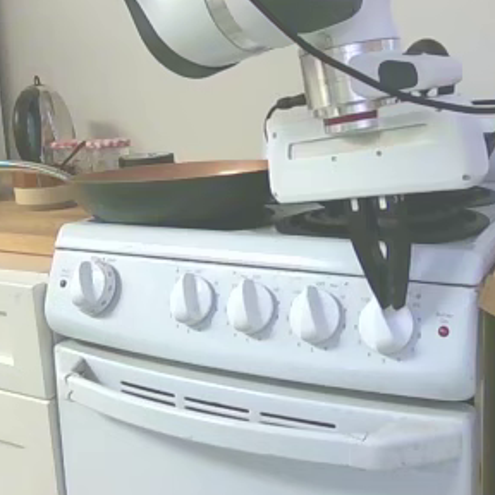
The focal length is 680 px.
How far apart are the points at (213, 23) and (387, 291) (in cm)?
26.4
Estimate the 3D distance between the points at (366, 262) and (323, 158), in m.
0.096
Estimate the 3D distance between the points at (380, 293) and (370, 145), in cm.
12.8
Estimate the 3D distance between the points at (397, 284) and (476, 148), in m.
0.137
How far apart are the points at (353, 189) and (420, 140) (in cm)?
7.7
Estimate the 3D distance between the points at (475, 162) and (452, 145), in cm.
2.1
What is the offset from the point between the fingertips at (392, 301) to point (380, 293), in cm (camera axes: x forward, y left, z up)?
-0.7, 1.1, 0.9
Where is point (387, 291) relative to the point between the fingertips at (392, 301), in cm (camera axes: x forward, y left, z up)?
-1.1, 0.6, 1.1
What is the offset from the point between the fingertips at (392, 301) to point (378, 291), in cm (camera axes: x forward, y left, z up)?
-0.6, 1.3, 1.0
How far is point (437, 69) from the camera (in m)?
0.505
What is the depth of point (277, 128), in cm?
61.5
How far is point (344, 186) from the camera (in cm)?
57.8
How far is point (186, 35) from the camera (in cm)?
52.2
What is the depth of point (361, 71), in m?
0.528
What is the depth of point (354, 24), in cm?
53.0
